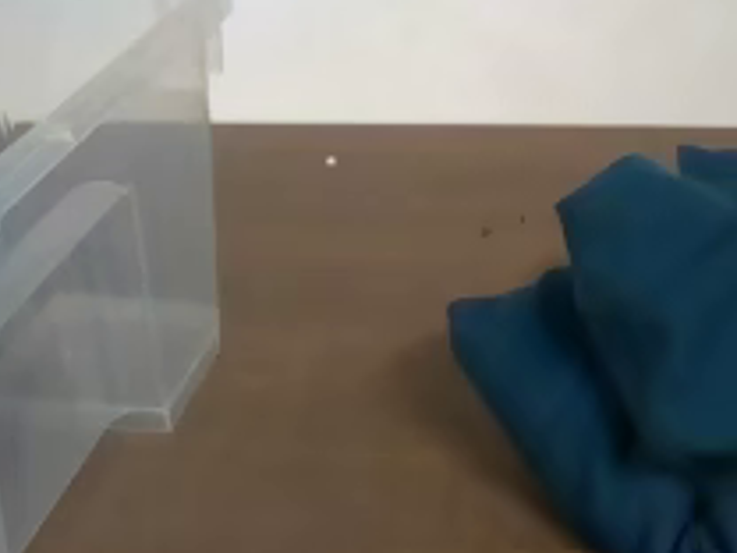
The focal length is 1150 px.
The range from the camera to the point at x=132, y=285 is 14.4 inches.
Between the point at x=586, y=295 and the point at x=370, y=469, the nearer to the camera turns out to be the point at x=586, y=295.
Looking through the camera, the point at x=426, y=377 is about 16.6 inches away.
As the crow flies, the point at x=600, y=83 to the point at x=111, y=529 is 14.2 inches.
